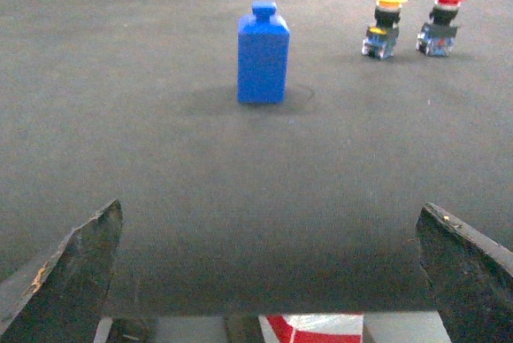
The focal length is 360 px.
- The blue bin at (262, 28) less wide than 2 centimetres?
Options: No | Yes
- No
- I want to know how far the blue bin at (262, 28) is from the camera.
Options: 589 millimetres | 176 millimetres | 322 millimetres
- 322 millimetres
